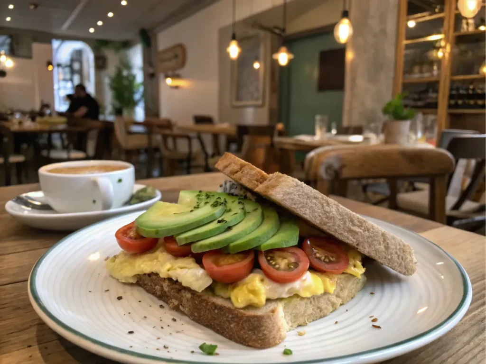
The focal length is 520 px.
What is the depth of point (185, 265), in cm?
29.8
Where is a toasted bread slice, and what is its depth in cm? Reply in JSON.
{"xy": [251, 318], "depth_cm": 26.0}
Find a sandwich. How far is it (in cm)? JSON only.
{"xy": [255, 255], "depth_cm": 30.1}
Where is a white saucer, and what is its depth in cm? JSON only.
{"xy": [72, 217], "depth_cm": 40.4}
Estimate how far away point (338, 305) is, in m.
0.295
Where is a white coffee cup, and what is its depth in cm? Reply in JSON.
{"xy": [87, 186], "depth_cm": 42.5}
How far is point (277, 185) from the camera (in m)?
0.297
